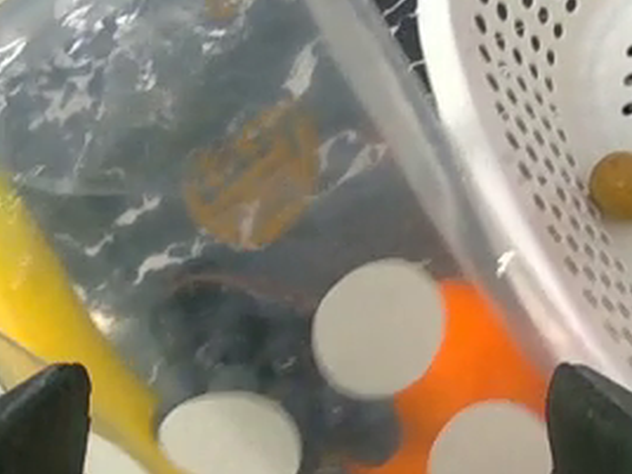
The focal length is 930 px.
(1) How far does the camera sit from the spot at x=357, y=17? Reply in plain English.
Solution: Depth: 17.3 centimeters.
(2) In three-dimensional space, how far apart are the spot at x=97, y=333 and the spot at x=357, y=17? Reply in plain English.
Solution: The distance is about 8.1 centimeters.
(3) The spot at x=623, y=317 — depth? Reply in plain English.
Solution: 27.1 centimeters or so.
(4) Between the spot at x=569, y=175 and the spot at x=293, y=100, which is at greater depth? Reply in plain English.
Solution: The spot at x=569, y=175 is the more distant one.
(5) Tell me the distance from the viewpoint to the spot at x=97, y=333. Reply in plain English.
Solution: About 18.8 centimeters.
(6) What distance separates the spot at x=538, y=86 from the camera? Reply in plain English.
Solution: Roughly 33.4 centimeters from the viewpoint.
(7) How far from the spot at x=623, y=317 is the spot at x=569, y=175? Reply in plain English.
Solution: Roughly 6.6 centimeters in a straight line.
